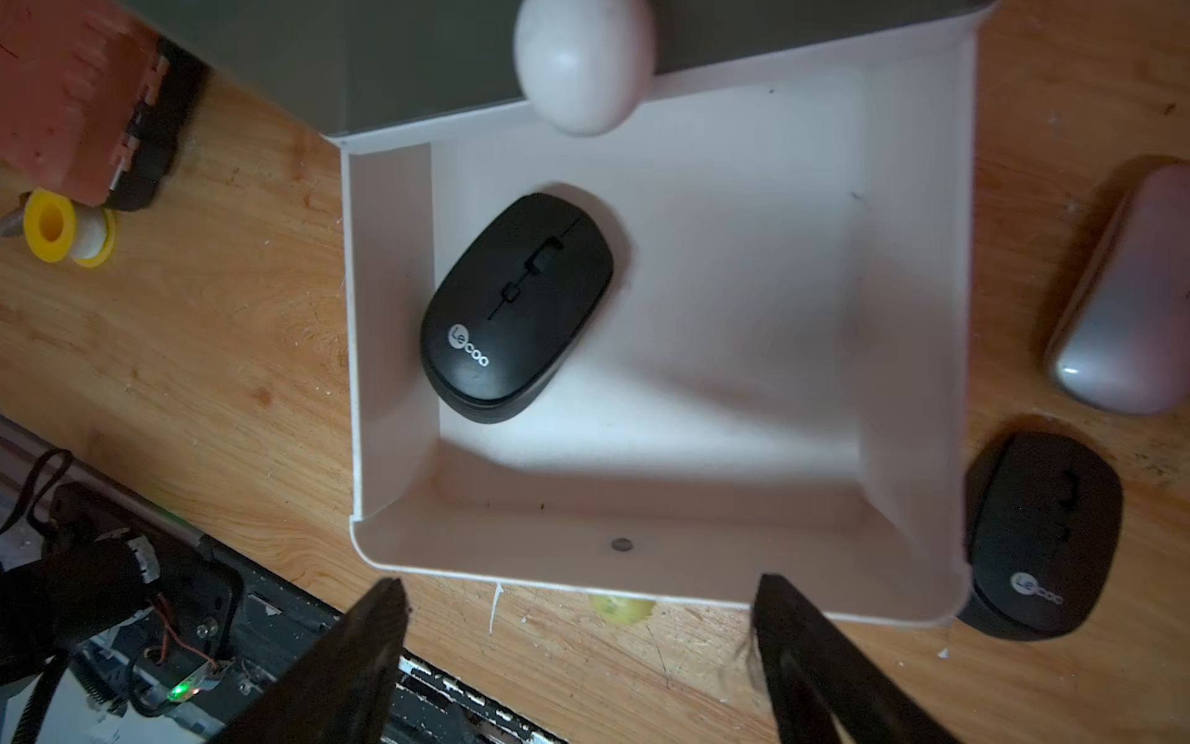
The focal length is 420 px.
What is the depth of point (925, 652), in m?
0.228
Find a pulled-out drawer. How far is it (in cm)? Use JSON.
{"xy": [952, 323], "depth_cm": 12.3}
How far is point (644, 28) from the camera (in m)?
0.075
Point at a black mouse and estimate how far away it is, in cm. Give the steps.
Position in the image: (514, 310)
Edge pixels: (443, 401), (584, 211)
Size in the image = sqrt((584 - 443)^2 + (401 - 211)^2) = 237 px
Real size ≈ 9.4 cm
Distance from the camera = focal length * real size / size in the image = 420 * 9.4 / 237 = 16.7 cm
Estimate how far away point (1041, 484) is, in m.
0.198
